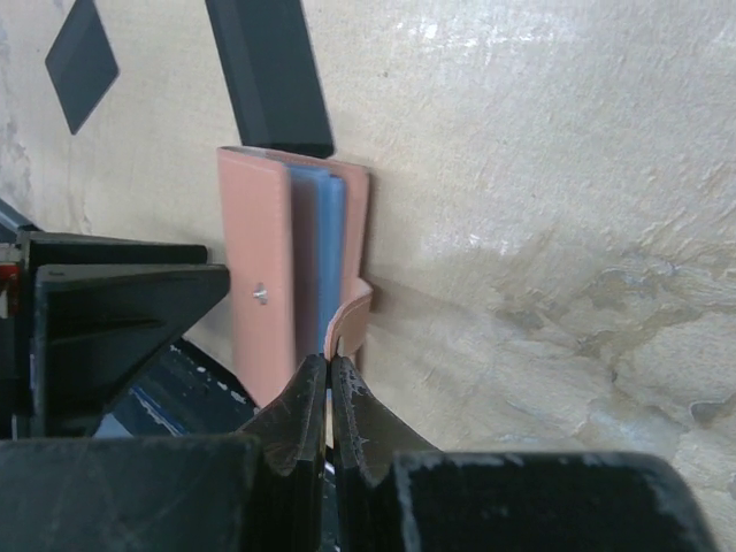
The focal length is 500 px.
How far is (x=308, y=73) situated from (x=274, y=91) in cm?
2.1

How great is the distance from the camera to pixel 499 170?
6.20 inches

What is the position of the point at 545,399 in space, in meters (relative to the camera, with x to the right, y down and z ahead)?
(0.058, 0.041, 0.168)

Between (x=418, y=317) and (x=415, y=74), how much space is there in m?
0.086

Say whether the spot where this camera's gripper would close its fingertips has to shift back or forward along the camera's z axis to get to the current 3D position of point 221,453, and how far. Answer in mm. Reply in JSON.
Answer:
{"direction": "back", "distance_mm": 115}

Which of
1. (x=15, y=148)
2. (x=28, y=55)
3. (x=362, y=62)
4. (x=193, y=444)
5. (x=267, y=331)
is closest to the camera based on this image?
(x=193, y=444)

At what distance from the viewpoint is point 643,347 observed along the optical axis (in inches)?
5.72

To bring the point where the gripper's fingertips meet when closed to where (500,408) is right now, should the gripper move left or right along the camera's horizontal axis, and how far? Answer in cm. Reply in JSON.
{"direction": "right", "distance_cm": 5.8}

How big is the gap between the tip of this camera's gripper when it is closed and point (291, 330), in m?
0.049

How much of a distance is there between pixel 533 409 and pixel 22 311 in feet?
0.622

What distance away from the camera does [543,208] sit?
0.152 meters

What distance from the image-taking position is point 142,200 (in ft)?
0.965

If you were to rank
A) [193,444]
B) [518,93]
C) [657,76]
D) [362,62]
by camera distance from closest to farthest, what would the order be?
[193,444] < [657,76] < [518,93] < [362,62]

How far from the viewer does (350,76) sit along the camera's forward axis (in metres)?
0.181

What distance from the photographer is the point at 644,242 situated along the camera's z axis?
0.139 meters

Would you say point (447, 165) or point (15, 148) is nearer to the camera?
point (447, 165)

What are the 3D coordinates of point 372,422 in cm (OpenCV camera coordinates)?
(0.1, 2.7, 9.1)

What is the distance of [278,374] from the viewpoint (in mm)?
199

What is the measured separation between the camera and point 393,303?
0.643 feet

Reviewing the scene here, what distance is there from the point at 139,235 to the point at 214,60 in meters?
0.133

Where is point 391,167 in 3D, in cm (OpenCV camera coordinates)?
(0.8, -3.9, 18.0)

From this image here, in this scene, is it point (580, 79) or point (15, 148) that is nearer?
point (580, 79)

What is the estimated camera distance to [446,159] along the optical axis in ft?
0.548

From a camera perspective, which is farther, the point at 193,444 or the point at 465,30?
the point at 465,30

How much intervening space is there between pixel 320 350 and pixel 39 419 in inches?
4.39

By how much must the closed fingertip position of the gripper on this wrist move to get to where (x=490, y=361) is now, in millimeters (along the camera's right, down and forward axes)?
(54, 2, 29)

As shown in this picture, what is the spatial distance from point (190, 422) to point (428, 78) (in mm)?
262
